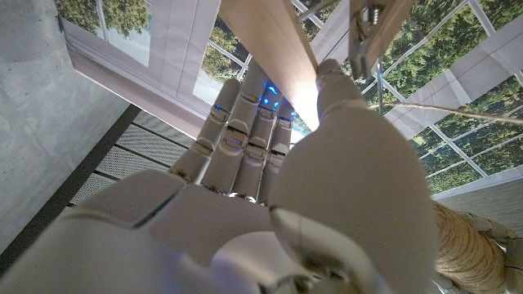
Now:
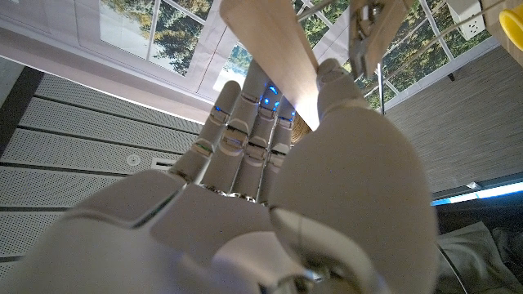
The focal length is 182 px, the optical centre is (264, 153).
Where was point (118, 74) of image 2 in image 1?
[196, 119]
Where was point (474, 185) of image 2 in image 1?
out of view
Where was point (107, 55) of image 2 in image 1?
[192, 105]
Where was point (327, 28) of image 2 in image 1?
[398, 101]
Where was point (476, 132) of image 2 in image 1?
out of view
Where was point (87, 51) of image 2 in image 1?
[180, 100]
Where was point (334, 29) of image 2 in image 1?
[406, 103]
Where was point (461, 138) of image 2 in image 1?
out of view
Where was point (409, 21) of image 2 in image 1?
[506, 102]
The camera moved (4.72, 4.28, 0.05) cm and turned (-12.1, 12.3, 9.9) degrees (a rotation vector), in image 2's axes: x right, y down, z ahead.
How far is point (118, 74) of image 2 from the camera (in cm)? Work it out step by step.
Match in image 1: (196, 119)
Lens distortion: small, but non-square pixels can throw off triangulation
Estimated depth ≈ 63.3 cm
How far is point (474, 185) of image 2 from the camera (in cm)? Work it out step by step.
Match in image 1: out of view, so can't triangulate
Estimated depth ≈ 133.7 cm
